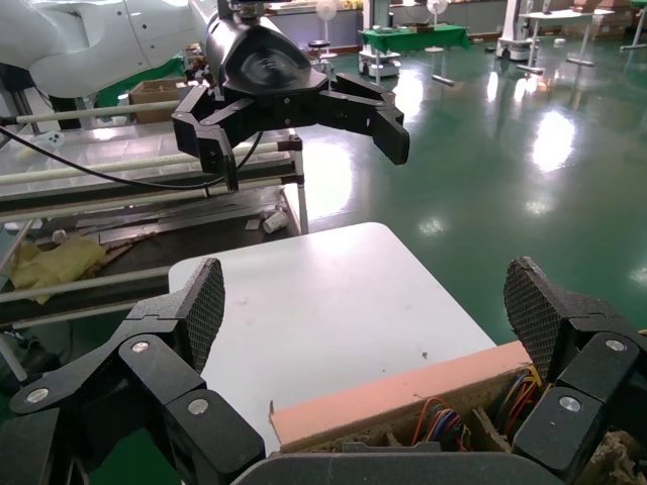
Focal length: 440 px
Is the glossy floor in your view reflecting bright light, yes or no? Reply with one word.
Yes

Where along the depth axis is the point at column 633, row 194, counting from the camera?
Roughly 2.71m.

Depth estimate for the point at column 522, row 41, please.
Roughly 5.34m.

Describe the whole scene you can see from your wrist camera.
My open black gripper fingers frame a white tabletop with rounded corners, with a pinkish-topped box-like object holding coloured wires at the near edge. Another black gripper on a white arm reaches in from the upper left, beside a rack with pale rails. Beyond is a large room with a shiny green floor, more tables, one covered in green cloth, and other equipment in the background.

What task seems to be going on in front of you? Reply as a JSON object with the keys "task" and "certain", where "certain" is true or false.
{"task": "unclear; two grippers are open around a mostly bare tabletop, and neither is visibly holding anything", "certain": false}

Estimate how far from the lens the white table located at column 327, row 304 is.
Roughly 0.85m.

